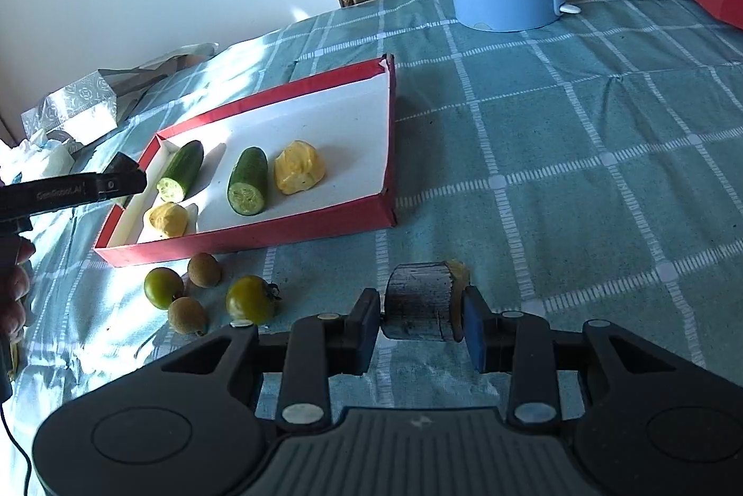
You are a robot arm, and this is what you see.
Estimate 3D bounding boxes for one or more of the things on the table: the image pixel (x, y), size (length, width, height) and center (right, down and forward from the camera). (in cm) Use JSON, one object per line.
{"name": "green tomato", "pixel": [250, 298], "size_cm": [3.2, 2.5, 2.8], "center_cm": [-8.0, 3.9, 26.1]}

